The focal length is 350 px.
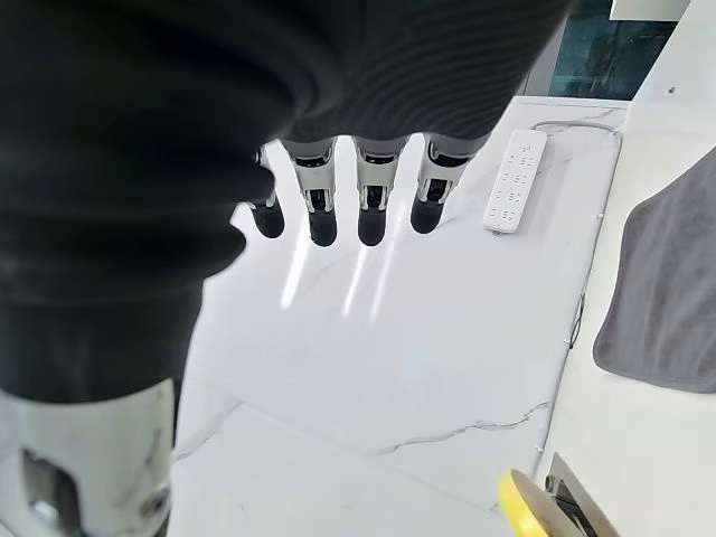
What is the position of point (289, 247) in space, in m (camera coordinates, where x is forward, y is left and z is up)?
(0.915, 0.139, 0.106)

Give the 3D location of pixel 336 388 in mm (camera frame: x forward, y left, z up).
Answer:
(816, 14, -235)

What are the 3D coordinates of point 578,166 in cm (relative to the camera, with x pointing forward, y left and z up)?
(71.1, -48.0, 24.8)

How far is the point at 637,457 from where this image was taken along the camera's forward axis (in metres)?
0.34

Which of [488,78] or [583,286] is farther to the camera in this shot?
[583,286]

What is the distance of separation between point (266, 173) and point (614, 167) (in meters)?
0.86

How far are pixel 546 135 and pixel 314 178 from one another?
771 mm

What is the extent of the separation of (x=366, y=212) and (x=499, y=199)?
26.02 inches

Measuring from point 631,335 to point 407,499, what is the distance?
1.778 feet

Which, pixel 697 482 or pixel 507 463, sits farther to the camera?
pixel 507 463

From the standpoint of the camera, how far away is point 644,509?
11.78 inches

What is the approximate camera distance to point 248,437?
875mm

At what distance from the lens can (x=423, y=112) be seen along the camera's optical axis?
76mm

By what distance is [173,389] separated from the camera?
66 mm

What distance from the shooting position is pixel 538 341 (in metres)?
0.69

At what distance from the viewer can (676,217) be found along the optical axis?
1.201 feet

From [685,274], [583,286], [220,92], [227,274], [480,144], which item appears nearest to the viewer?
[220,92]

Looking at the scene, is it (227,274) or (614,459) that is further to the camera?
(227,274)

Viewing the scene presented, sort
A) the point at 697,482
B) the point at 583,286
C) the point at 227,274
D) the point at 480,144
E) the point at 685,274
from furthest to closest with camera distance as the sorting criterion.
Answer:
the point at 227,274 > the point at 583,286 > the point at 685,274 > the point at 697,482 > the point at 480,144

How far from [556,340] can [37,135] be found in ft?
2.59

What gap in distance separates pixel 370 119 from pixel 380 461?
0.80 meters

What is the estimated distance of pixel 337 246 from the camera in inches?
34.20

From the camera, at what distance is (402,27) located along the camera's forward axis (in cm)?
5.3
